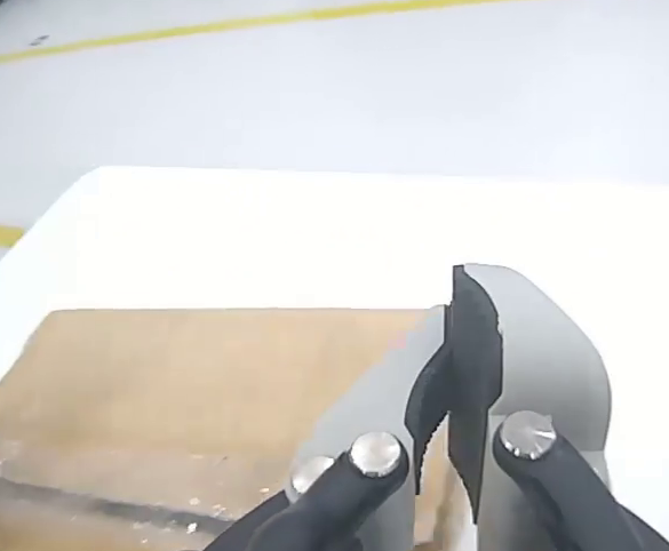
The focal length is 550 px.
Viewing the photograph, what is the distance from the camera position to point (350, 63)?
2171 mm

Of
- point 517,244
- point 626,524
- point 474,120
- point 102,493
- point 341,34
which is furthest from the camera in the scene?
point 341,34

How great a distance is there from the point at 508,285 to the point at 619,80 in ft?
5.684

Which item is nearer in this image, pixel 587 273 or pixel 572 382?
pixel 572 382

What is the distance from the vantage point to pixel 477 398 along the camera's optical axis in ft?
0.329

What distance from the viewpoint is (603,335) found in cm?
40.3

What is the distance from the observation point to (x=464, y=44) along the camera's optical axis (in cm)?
196.9

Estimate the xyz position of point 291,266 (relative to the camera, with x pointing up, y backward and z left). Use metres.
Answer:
(0.007, -0.608, 0.050)

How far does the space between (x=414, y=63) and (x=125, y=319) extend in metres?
1.851

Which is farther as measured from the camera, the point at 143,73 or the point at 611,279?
the point at 143,73

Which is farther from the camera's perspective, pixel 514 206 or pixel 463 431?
pixel 514 206

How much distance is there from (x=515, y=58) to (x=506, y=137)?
16.52 inches

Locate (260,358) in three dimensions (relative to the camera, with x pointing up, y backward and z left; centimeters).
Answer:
(-4.5, -30.7, 4.2)

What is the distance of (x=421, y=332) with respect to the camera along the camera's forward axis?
11.5 cm

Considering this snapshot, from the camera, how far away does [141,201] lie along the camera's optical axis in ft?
2.691

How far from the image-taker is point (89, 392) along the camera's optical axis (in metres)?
0.347

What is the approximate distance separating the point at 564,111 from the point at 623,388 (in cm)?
137.0

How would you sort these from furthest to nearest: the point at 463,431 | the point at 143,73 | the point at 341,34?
the point at 143,73
the point at 341,34
the point at 463,431

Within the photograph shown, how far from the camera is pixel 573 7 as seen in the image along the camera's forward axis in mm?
1865

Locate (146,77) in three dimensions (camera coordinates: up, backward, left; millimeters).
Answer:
(897, -2770, 855)

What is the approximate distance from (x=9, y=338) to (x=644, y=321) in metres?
0.708

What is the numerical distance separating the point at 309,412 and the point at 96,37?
3665mm

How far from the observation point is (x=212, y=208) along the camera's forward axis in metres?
0.741
